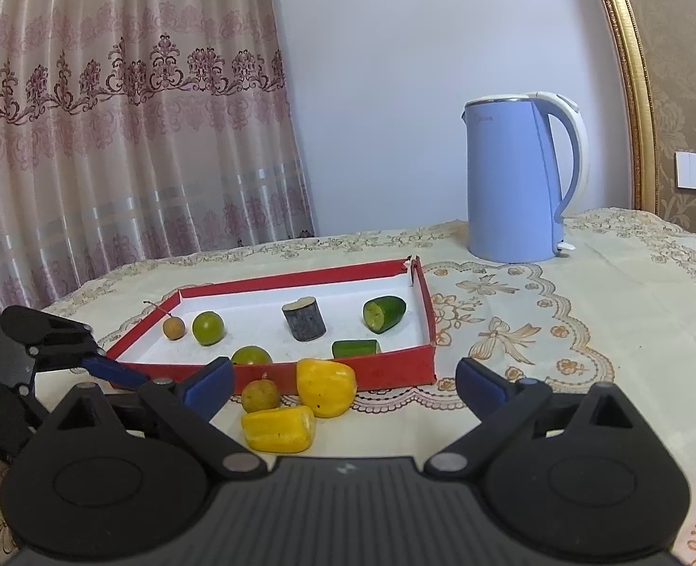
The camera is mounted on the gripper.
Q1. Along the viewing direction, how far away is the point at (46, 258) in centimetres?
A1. 75.2 centimetres

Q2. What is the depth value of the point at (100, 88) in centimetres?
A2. 78.9 centimetres

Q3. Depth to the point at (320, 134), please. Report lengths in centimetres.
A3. 135.4 centimetres

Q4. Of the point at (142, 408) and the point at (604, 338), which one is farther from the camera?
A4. the point at (604, 338)

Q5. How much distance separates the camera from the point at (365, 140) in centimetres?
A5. 127.2 centimetres

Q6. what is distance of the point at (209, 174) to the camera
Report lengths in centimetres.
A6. 115.7 centimetres

